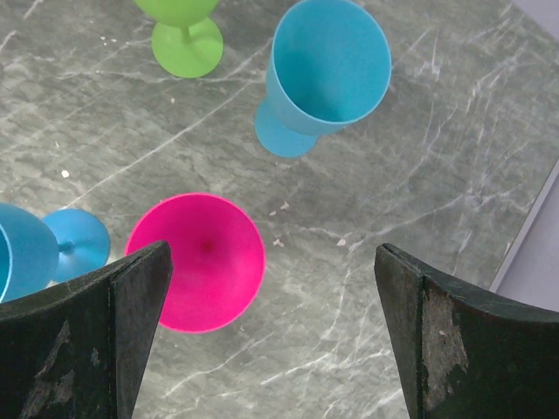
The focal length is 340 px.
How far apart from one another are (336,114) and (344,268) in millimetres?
182

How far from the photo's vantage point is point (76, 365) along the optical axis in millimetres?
78

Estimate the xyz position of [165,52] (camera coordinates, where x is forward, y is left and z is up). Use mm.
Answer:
(359, 127, 162)

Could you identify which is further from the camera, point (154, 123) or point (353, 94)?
point (154, 123)

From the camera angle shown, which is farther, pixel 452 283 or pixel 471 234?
pixel 471 234

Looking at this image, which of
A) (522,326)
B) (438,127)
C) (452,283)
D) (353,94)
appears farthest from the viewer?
(438,127)

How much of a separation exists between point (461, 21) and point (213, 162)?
1.167 ft

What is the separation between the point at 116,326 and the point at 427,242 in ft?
1.26

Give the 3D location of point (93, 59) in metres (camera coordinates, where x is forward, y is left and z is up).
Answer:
(0.350, 0.198, 0.151)

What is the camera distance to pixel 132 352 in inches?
4.26

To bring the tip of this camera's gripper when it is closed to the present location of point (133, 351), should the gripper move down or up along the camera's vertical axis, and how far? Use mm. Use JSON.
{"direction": "down", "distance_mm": 29}

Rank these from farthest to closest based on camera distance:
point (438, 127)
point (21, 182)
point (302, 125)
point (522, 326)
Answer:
point (438, 127) → point (21, 182) → point (302, 125) → point (522, 326)

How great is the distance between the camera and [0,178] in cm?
33.2

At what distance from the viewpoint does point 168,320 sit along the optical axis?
8.10 inches

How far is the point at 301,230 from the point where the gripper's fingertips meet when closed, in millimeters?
237

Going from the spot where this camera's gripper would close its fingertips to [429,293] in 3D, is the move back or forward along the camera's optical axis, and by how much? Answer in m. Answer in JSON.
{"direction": "back", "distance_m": 0.053}

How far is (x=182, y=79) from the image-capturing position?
365 millimetres

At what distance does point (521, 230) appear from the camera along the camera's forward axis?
440mm

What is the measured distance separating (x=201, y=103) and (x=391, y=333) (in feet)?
1.04

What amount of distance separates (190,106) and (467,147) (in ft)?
1.10

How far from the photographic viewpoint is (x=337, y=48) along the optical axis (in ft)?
0.86

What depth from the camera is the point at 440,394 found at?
90mm

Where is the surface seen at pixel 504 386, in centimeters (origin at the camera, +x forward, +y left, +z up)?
(6.7, -4.3, -3.5)

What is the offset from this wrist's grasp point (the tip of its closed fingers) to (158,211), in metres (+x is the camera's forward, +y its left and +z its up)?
(0.057, 0.074, 0.014)

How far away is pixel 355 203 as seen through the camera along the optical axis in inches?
15.64

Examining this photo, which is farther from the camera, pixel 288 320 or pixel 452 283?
pixel 288 320

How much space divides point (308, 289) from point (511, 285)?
0.928 ft
